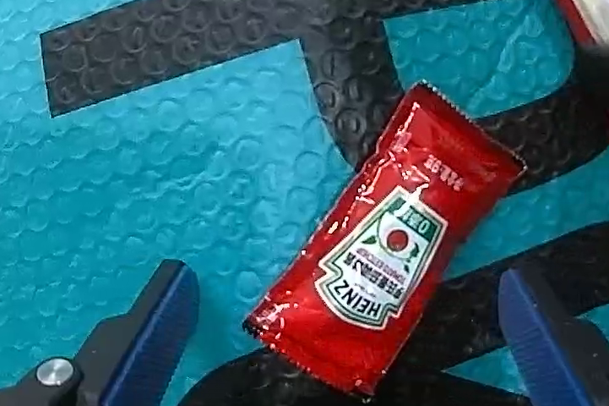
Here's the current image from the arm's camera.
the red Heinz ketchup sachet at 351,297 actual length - 7 centimetres.
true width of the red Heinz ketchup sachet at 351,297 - 3 centimetres.
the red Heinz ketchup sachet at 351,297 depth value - 12 centimetres.
